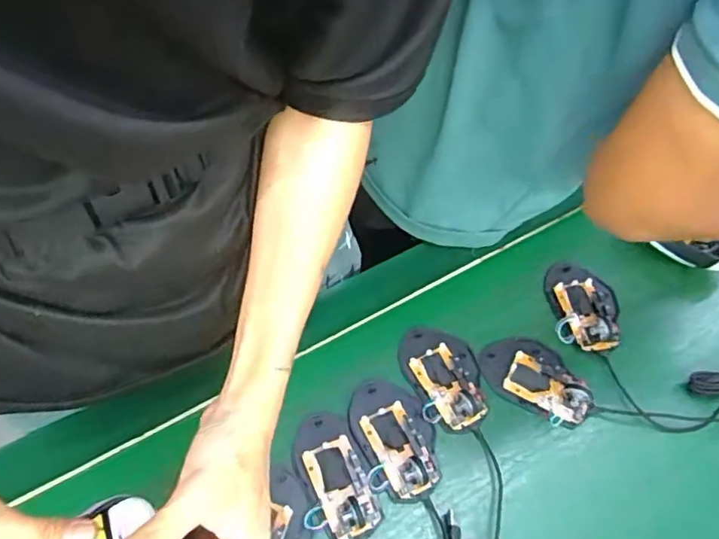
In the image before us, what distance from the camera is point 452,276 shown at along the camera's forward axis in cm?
62.4

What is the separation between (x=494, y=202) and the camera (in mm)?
580

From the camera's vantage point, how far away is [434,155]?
21.18 inches

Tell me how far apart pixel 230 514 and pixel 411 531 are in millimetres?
229

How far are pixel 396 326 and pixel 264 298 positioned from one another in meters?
0.241

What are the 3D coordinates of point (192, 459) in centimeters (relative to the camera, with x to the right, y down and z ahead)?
(-9.4, 10.7, 30.9)

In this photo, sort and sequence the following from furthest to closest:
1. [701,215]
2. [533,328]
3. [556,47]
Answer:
1. [533,328]
2. [556,47]
3. [701,215]

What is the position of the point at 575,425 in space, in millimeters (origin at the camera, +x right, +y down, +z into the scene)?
(206, 149, 536)

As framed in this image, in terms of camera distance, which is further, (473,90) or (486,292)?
(486,292)

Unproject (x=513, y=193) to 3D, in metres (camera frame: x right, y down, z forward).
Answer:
(0.154, -0.077, 0.567)

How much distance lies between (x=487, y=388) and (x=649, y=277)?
0.797ft

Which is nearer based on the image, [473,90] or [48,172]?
[48,172]

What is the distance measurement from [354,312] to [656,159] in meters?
0.329

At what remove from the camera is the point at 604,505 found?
0.503 meters

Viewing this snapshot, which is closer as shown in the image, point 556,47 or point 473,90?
point 556,47

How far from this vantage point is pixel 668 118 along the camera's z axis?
324 millimetres

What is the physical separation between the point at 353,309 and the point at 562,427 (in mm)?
235

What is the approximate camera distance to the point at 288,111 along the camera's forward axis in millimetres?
373

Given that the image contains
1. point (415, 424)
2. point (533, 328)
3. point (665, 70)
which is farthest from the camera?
point (533, 328)

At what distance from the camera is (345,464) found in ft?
1.605

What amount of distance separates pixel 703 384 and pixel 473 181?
0.984ft

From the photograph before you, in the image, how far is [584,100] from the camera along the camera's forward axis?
17.19 inches

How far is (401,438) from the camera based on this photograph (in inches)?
20.04
